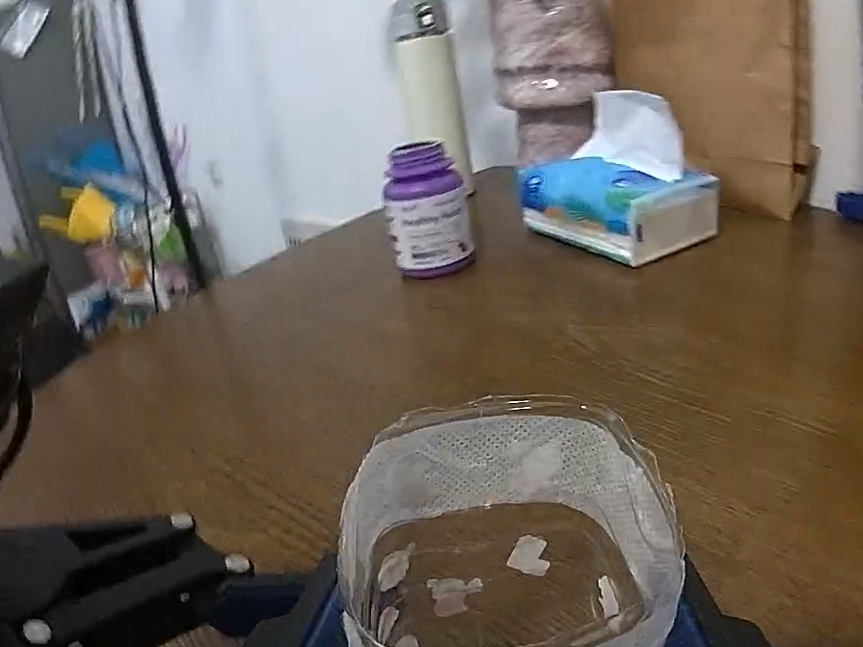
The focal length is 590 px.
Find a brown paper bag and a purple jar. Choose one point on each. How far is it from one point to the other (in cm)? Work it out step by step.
Brown paper bag: pixel (710, 20), depth ≈ 44.1 cm
Purple jar: pixel (426, 195), depth ≈ 41.1 cm
Offset across the image ≈ 32.0 cm
Depth offset = 44.1 - 41.1 = 3.0 cm
Distance = √(offset across the image² + depth offset²) = √(32.0² + 3.0²) = 32.1 cm
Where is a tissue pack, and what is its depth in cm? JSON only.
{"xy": [630, 216], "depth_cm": 39.1}
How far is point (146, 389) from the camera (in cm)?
36.7
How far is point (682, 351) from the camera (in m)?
0.32
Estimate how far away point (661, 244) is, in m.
0.42
